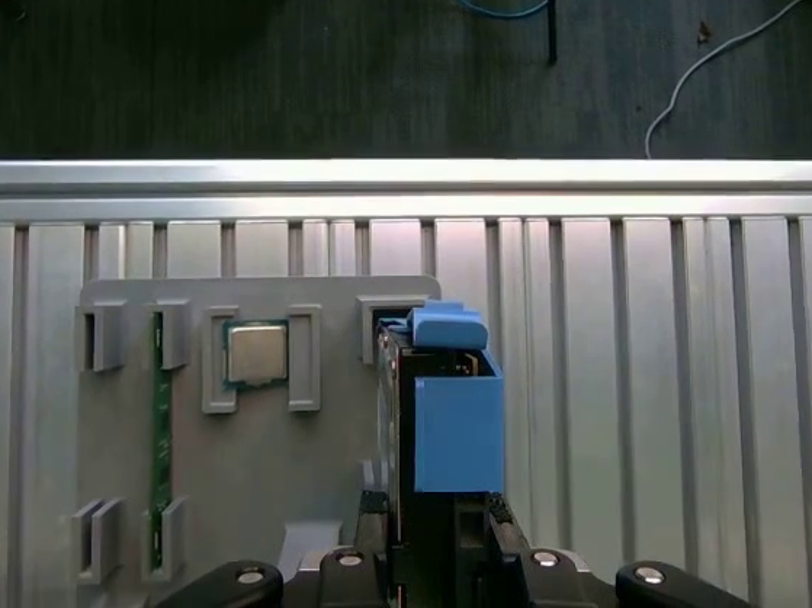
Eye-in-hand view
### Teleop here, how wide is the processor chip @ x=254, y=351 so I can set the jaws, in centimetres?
3.2 centimetres

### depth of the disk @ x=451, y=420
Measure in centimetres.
12.5 centimetres

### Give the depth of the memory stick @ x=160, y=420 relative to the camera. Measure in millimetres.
304 millimetres

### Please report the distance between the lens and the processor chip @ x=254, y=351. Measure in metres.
0.318 metres

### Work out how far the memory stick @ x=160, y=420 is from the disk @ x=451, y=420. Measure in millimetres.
232 millimetres

